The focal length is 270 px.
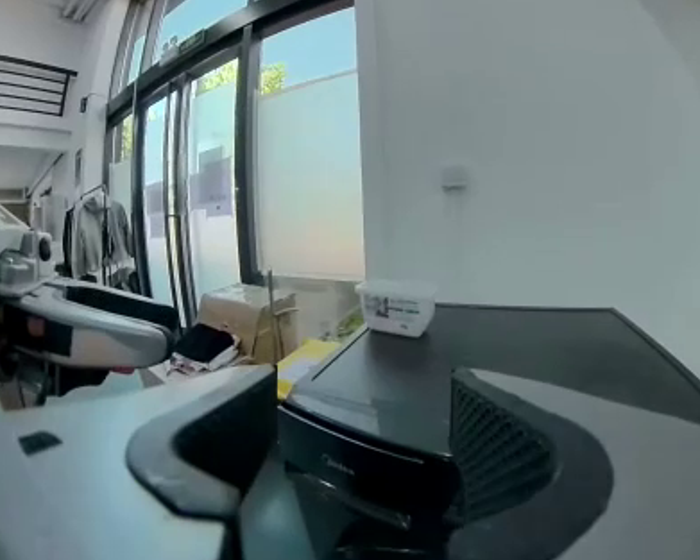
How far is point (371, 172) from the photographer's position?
1020 mm

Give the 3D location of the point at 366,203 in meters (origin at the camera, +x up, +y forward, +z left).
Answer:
(0.311, 1.056, -0.064)

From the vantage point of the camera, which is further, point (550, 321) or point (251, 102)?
point (251, 102)

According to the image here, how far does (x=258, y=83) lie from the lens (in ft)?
4.975

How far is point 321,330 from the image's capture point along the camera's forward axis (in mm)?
1639

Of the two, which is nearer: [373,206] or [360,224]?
[373,206]

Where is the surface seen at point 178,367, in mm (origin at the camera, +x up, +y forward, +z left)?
(-399, 1070, 747)

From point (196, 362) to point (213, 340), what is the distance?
0.507 feet

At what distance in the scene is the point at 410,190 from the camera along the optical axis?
0.993 metres

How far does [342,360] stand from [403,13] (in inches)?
52.52

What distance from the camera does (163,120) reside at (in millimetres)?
1943

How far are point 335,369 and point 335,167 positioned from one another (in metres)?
1.208

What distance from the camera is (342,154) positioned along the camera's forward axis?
1.345 metres

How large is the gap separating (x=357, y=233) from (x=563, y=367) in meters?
1.158

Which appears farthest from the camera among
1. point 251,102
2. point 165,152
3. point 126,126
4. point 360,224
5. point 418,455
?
point 126,126

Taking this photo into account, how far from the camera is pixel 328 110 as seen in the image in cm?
133.4

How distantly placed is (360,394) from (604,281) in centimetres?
101.5

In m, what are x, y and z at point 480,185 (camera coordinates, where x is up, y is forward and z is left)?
(0.342, 0.887, -0.484)

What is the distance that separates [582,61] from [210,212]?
7.738 ft

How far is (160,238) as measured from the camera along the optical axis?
88.02 inches

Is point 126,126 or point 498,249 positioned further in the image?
point 126,126

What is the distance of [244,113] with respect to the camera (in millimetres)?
1542

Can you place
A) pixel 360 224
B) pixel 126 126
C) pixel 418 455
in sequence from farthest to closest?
pixel 126 126, pixel 360 224, pixel 418 455
